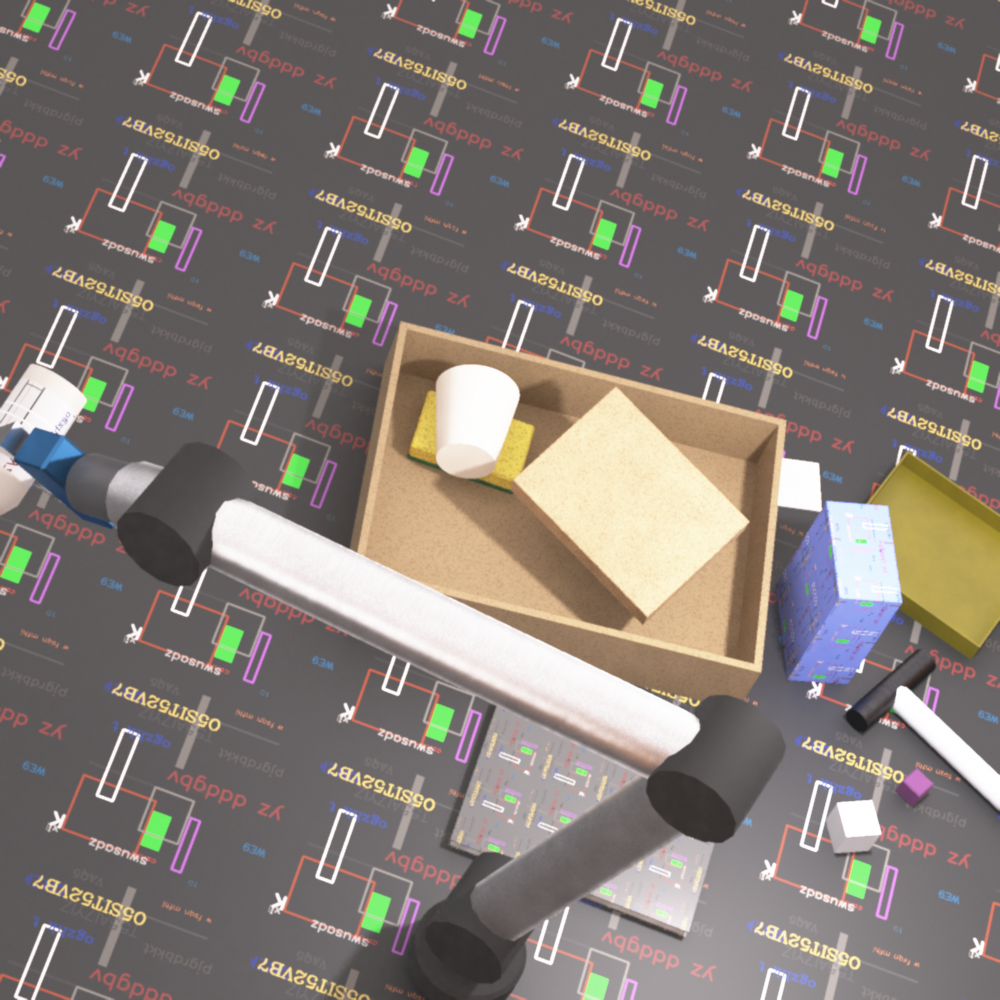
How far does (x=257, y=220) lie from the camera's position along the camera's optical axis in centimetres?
338.3

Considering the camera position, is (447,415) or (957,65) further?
(957,65)

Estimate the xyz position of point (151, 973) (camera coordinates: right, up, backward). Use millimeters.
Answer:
(-306, -416, -2906)

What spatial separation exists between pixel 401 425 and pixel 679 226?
428mm

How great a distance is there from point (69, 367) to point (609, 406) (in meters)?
0.53

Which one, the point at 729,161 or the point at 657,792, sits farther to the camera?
the point at 729,161

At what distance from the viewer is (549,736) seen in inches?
122.88

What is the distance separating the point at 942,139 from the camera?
3.68 meters

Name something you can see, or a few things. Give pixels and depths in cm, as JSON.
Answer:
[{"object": "box", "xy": [838, 592], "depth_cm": 311.2}, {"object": "tile", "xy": [800, 485], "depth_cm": 336.6}]

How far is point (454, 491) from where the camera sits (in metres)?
3.26

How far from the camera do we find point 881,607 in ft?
10.26

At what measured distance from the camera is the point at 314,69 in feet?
11.51

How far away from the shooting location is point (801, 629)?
10.521ft

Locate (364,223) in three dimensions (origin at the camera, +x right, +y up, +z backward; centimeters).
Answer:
(-14.0, 28.6, -341.4)

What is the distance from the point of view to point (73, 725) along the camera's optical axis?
3.02 metres

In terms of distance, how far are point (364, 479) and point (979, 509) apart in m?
0.65

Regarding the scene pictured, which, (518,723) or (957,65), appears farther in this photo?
(957,65)

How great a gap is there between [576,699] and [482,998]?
48.2 cm
